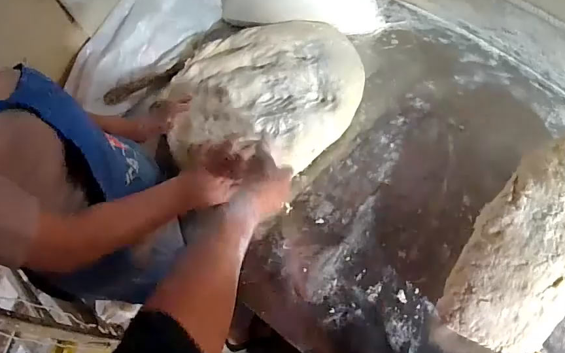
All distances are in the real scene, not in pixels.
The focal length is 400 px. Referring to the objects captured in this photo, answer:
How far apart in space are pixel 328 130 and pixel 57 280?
0.534m

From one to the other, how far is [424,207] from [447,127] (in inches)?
6.98

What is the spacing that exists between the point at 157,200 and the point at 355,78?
0.451 meters

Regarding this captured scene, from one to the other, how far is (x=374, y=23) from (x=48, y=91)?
2.315ft

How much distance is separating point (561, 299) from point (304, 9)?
2.538 feet

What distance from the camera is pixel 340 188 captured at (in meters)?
0.728

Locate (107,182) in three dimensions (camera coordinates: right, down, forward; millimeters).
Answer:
(-255, 1, 547)

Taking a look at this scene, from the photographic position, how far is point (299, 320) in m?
0.644

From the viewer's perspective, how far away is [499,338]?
0.462 meters

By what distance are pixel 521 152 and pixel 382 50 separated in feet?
1.253

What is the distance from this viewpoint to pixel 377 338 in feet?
1.940

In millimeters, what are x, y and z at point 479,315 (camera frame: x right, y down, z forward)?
(267, 186, 478)

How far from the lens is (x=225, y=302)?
38.3cm

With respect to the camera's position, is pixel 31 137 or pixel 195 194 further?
pixel 195 194

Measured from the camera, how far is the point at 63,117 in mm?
505

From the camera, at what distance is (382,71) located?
842 millimetres

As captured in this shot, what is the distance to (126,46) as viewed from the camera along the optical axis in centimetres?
85.4

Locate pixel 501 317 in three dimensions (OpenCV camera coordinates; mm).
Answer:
(299, 189, 467)

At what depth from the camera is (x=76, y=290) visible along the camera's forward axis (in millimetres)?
578
